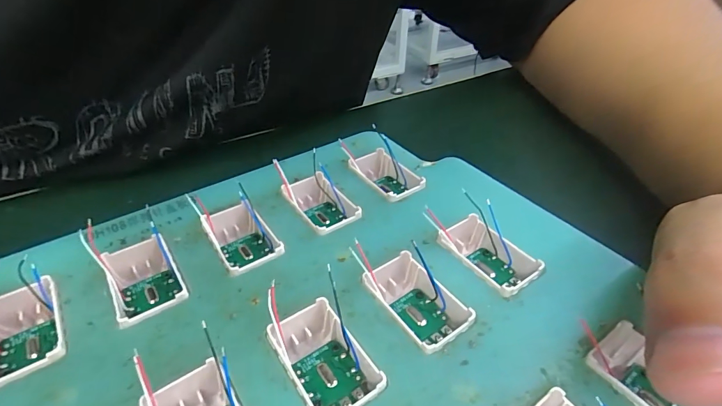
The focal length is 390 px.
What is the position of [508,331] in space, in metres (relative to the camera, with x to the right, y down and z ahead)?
(0.040, 0.035, 0.107)

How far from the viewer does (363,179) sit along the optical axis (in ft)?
0.54

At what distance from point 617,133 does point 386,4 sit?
166mm

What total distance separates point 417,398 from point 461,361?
1.6 cm

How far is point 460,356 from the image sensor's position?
103mm

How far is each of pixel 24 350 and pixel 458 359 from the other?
122 mm

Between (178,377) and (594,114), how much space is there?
0.25 metres

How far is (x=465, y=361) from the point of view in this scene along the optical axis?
101 millimetres

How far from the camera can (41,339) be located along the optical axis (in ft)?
0.38

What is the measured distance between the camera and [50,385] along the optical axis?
0.10m

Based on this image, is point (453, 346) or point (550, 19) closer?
point (453, 346)

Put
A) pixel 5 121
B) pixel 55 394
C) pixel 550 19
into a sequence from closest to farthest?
pixel 55 394
pixel 5 121
pixel 550 19

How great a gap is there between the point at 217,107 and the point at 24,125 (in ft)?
0.27

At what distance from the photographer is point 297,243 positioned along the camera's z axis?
0.14 meters

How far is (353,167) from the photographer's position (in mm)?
169

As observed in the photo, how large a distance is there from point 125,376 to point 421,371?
7.5 cm

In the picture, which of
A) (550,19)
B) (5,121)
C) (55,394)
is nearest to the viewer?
(55,394)

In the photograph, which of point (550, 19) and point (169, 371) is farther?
point (550, 19)

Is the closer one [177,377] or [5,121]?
[177,377]

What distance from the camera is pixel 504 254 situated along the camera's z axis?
0.14 meters

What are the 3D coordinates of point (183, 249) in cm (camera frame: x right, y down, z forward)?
(-6.0, 1.6, 13.2)

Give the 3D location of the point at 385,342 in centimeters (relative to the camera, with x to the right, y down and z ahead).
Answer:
(0.7, 3.8, 10.7)

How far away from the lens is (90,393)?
0.10 meters
